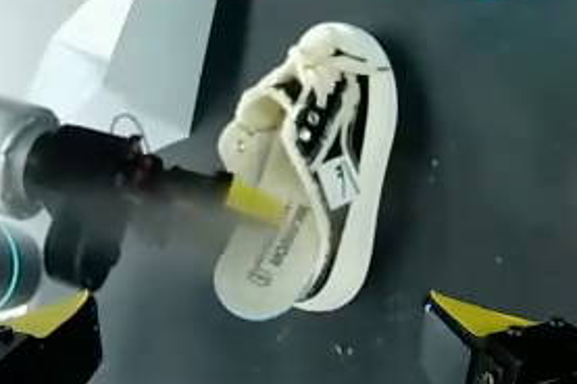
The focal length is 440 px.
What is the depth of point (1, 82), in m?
1.53
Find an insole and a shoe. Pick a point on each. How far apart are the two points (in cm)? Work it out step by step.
Insole: pixel (267, 268), depth ≈ 29.6 cm
Shoe: pixel (309, 138), depth ≈ 30.6 cm
Gap in the image plane ≈ 9.4 cm
Depth gap = 30.6 - 29.6 = 1.0 cm
Total distance = √(gap in the image plane² + depth gap²) = √(9.4² + 1.0²) = 9.5 cm
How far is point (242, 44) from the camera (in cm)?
58.6
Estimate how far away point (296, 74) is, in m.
0.34
